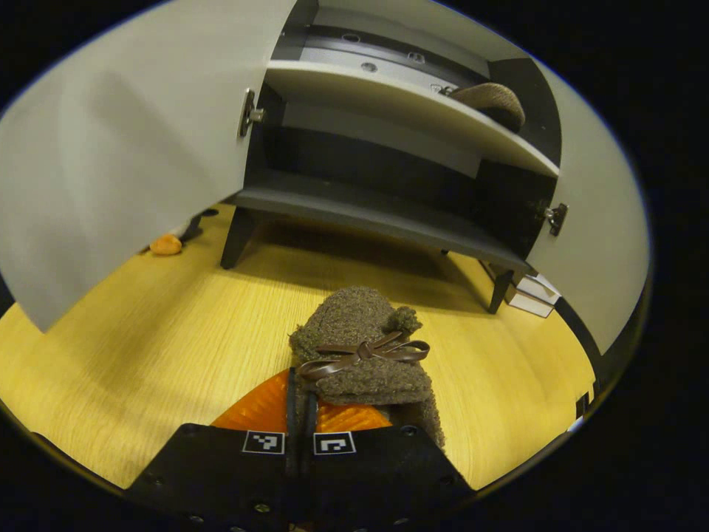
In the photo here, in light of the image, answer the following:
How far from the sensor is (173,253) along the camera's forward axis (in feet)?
0.908

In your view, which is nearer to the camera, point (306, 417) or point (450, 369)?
point (306, 417)

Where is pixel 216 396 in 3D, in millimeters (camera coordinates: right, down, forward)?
(-107, 123, 141)

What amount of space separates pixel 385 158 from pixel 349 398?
531mm

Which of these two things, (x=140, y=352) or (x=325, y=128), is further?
(x=325, y=128)

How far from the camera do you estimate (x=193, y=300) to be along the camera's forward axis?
0.223 m

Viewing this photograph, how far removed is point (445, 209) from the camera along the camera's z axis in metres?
0.571

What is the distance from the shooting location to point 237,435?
0.174ft

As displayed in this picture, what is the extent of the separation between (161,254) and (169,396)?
0.255 m

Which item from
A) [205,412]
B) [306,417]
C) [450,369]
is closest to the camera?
[306,417]

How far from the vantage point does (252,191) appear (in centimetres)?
26.5

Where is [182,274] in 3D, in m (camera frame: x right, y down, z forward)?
(-0.226, 0.012, 0.253)

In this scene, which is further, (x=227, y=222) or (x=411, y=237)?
(x=227, y=222)

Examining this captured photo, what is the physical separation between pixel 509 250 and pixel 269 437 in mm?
497

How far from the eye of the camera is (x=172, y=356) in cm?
15.2

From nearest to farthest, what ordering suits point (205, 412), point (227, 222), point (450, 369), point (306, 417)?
point (306, 417) → point (205, 412) → point (450, 369) → point (227, 222)

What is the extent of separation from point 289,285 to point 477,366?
0.974ft

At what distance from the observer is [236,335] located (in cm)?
20.6

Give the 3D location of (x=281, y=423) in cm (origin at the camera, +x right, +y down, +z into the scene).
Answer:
(-2.6, 7.5, 7.4)

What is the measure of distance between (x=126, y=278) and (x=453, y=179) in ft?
2.280

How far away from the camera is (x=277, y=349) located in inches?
8.29

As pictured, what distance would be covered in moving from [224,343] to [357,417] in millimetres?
166

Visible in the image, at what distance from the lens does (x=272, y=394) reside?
0.097 metres
